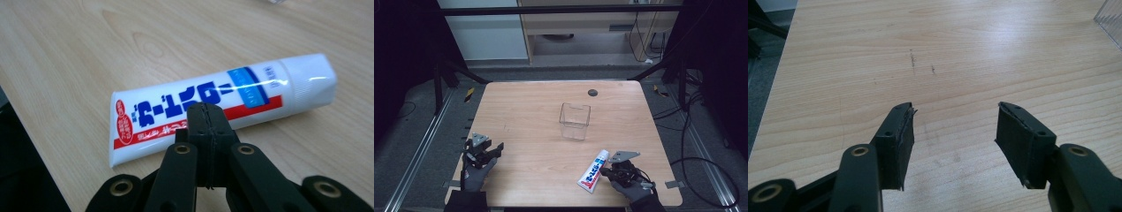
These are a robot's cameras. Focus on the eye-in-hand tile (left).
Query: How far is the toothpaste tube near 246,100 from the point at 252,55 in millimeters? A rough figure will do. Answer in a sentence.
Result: Taking depth into account, the toothpaste tube near 246,100 and the point at 252,55 are 65mm apart.
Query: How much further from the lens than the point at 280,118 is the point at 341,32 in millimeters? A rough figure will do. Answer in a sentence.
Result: Along the optical axis, the point at 341,32 is offset behind the point at 280,118 by 24mm.
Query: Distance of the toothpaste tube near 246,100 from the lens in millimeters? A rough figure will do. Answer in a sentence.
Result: The toothpaste tube near 246,100 is at a depth of 121mm.
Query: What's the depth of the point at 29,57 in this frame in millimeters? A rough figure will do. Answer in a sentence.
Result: From the lens, the point at 29,57 is about 200mm away.
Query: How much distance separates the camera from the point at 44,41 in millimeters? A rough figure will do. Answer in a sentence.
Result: In camera coordinates, the point at 44,41 has a depth of 207mm.
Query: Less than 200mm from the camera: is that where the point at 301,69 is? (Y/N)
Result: Y
